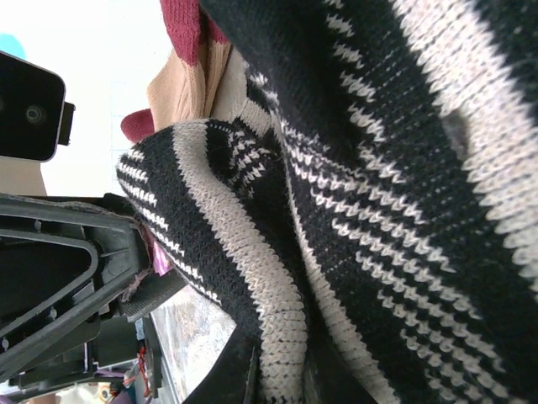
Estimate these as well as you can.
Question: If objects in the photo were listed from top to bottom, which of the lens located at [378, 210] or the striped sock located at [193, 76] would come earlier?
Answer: the striped sock

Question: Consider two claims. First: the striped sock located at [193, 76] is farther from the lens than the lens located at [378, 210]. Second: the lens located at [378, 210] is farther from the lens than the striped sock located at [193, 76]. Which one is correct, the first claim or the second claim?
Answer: the first claim

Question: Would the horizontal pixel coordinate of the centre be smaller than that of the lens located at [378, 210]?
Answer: yes

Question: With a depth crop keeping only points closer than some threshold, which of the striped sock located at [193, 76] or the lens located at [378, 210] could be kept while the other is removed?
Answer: the lens

